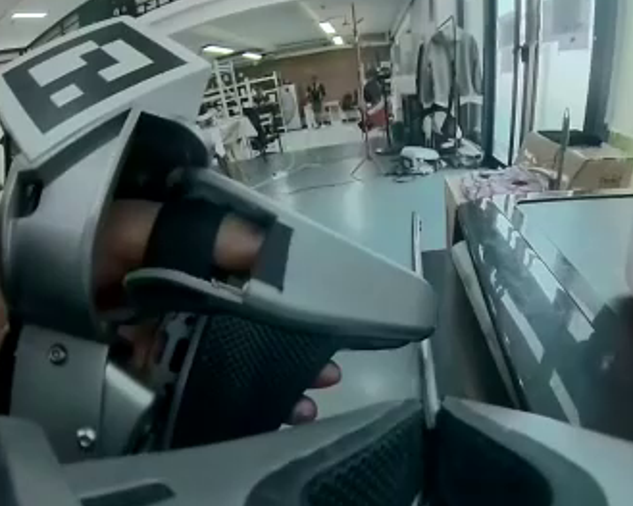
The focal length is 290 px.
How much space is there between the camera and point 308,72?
4.686 meters

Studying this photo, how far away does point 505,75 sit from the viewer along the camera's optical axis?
1.882 meters

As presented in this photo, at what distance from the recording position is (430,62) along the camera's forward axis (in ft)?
7.678

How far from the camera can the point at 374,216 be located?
2.159m

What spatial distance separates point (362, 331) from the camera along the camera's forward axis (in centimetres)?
9.5

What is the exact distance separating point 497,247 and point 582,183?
1.003 metres

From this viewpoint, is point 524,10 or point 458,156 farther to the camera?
point 458,156

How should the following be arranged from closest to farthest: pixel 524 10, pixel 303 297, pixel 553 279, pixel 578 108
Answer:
pixel 303 297, pixel 553 279, pixel 578 108, pixel 524 10

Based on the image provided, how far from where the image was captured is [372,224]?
2057 mm

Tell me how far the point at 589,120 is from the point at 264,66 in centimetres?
512.9

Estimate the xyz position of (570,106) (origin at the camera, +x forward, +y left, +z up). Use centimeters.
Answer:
(113.1, -138.0, 90.2)

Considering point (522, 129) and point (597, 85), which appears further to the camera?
point (522, 129)

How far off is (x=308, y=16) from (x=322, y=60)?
2.694ft

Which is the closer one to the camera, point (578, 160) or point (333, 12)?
point (578, 160)

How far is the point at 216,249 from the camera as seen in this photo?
0.299 feet

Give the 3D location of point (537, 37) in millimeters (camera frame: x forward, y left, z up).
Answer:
(1272, -1309, 1495)

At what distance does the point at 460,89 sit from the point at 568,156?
2.018m

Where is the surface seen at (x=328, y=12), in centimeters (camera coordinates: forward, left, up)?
(421.7, 12.3, 398.2)

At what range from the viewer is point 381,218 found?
82.58 inches

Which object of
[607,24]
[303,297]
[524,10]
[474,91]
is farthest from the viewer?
[474,91]

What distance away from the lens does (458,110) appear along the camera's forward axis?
242.4 cm

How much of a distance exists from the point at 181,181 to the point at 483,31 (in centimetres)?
316.8

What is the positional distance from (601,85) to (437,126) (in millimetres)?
1987
